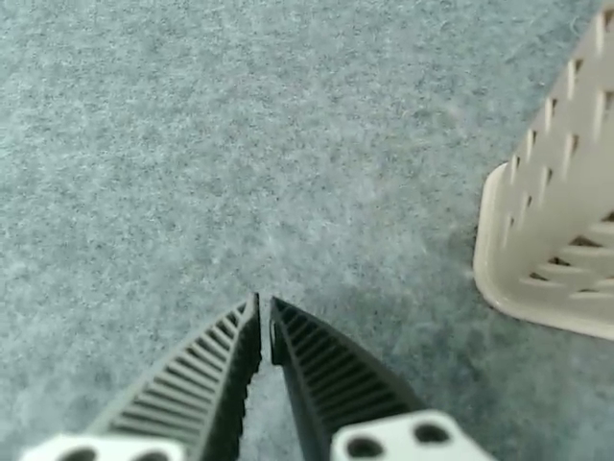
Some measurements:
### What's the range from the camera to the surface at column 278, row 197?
7.9 inches

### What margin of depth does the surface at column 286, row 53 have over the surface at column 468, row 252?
1.3 inches

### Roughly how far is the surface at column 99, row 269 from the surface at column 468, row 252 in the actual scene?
6.4 inches

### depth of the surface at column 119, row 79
8.8 inches

